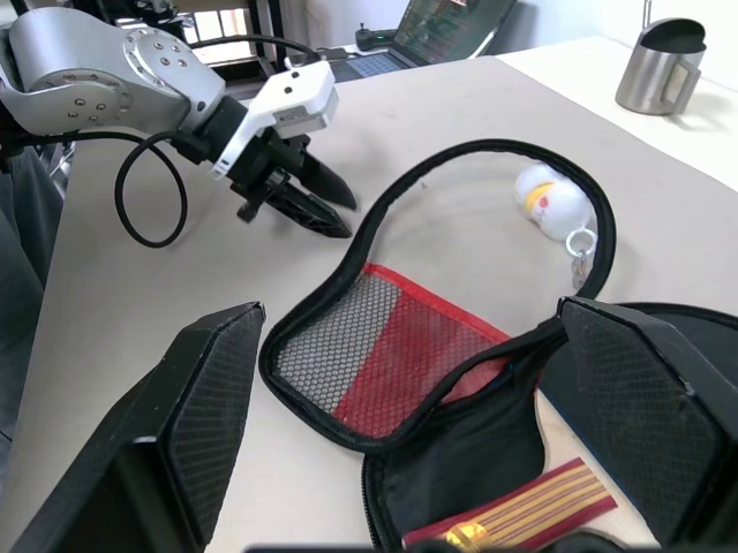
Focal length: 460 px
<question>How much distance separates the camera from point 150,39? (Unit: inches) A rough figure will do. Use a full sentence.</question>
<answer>Relative to the camera, point 150,39 sits at a depth of 12 inches.</answer>
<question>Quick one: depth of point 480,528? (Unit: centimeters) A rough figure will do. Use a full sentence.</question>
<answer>The camera is separated from point 480,528 by 20 centimeters.</answer>
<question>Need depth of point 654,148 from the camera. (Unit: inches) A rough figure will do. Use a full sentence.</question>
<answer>From the lens, point 654,148 is about 19 inches away.</answer>
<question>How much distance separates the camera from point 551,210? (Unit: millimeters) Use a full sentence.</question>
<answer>Point 551,210 lies at roughly 353 millimeters from the camera.</answer>
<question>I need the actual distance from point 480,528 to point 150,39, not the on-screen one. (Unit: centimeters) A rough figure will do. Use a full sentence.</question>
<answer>As the crow flies, point 480,528 to point 150,39 is 34 centimeters.</answer>
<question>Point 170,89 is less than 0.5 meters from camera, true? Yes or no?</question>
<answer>Yes</answer>
